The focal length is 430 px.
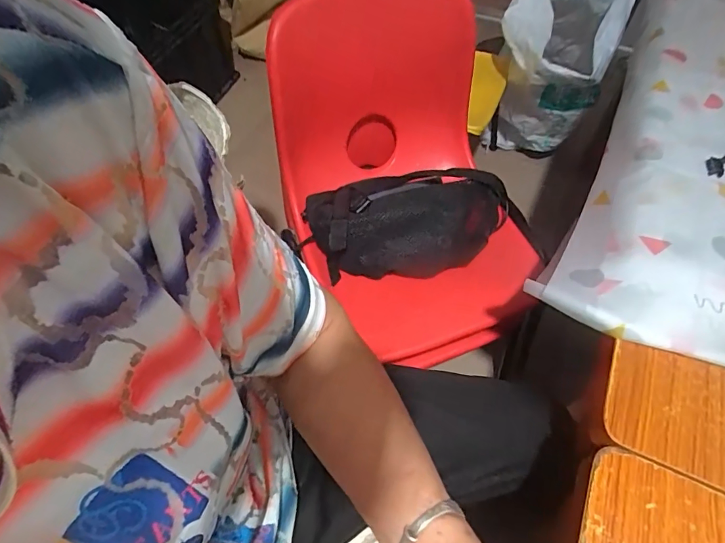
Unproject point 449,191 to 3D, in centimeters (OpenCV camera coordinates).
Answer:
(12.5, -11.6, 61.5)

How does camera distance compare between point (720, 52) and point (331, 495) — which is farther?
point (720, 52)

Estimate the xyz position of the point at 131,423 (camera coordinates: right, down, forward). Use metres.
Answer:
(-0.108, 0.071, 0.198)

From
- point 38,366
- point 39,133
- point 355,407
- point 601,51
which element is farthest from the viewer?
point 601,51

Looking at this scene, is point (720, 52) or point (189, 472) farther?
point (720, 52)

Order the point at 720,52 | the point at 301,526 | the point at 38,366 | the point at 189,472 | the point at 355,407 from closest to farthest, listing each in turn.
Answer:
the point at 38,366, the point at 189,472, the point at 355,407, the point at 301,526, the point at 720,52

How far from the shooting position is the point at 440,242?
24.00 inches

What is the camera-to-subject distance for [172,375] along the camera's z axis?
0.205 m

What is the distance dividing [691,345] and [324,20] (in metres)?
0.625

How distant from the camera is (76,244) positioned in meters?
0.154

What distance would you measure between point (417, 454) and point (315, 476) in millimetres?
187

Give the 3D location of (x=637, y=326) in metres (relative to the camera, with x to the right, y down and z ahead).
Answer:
(0.239, 0.048, 0.370)

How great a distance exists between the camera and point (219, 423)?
0.236m

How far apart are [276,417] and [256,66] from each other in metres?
1.333

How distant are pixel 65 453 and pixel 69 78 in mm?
153

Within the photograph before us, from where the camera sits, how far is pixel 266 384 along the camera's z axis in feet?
1.323

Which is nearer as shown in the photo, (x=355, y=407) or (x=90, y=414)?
(x=90, y=414)

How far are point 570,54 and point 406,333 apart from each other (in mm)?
1047

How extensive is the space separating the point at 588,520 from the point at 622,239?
0.273 meters

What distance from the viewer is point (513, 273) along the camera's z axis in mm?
624

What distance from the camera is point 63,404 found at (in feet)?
0.580

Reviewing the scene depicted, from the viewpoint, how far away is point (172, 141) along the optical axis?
0.589ft

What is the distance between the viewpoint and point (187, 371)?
0.688 ft
